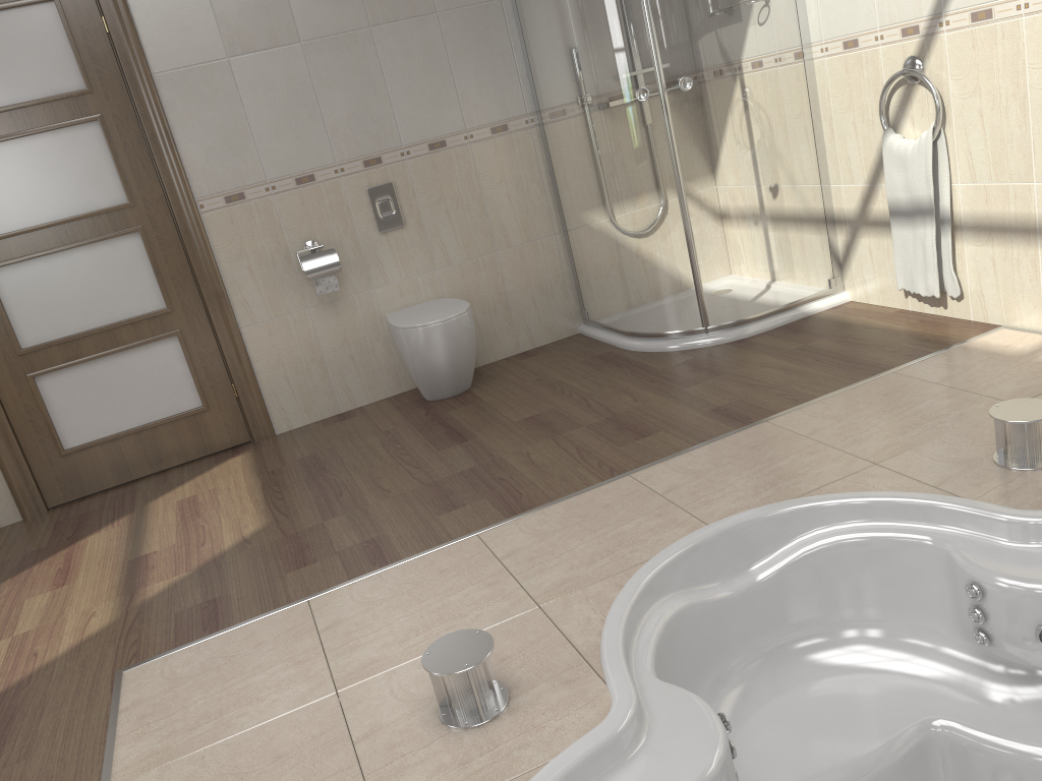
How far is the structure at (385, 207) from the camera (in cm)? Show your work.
Endpoints: (380, 185), (392, 229)
Physical size ≈ 20.3 cm
Size in the image = √((392 − 380)² + (229 − 185)²) = 46 px
Focal length ≈ 900 px
Depth = focal length × physical size / size in the image = 900 × 20.3 / 46 = 397.2 cm
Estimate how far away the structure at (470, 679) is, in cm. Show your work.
Endpoints: (450, 632), (482, 723)
Physical size ≈ 19.6 cm
Size in the image = √((482 − 450)² + (723 − 632)²) = 96 px
Depth = focal length × physical size / size in the image = 900 × 19.6 / 96 = 183.8 cm
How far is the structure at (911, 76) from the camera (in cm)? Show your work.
Endpoints: (911, 56), (934, 141)
Physical size ≈ 31.4 cm
Size in the image = √((934 − 911)² + (141 − 56)²) = 88 px
Depth = focal length × physical size / size in the image = 900 × 31.4 / 88 = 321.1 cm
